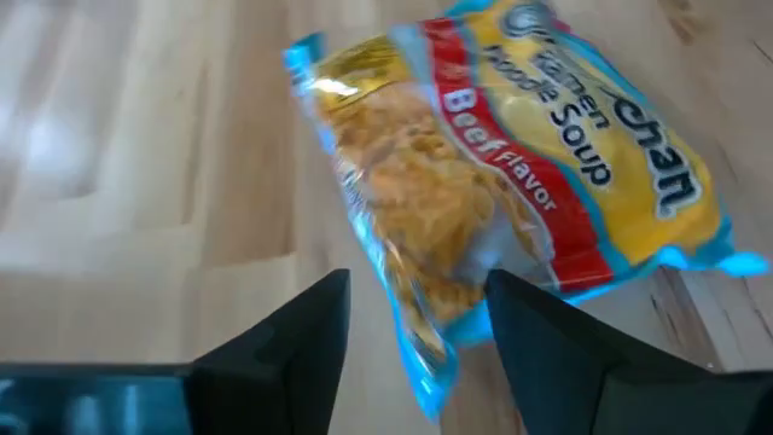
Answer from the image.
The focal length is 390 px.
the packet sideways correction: Right: 2.7 cm
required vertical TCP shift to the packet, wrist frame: Up: 3.1 cm
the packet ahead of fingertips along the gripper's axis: 1.5 cm
